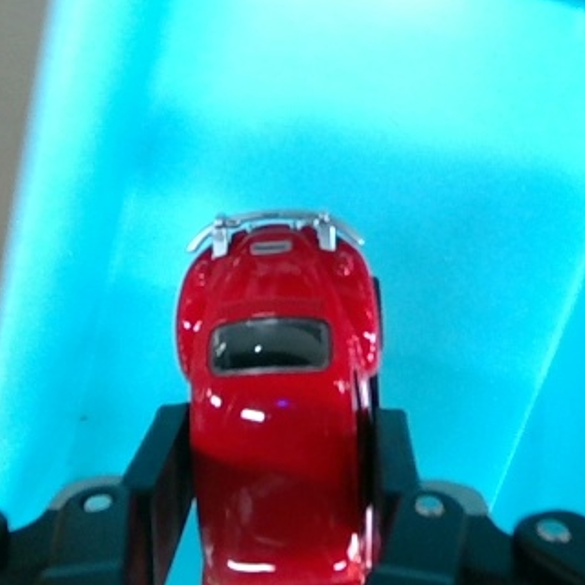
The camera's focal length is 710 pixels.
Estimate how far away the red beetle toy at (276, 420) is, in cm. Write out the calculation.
Actual size ≈ 3.8 cm
Edges: (190, 420), (374, 420)
Size in pixels = 374 − 190 = 184 px
Depth = focal length × actual size / size in pixels = 710 × 3.8 / 184 = 14.7 cm
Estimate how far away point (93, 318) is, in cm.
33.8
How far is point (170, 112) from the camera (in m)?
0.322
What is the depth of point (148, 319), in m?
0.343
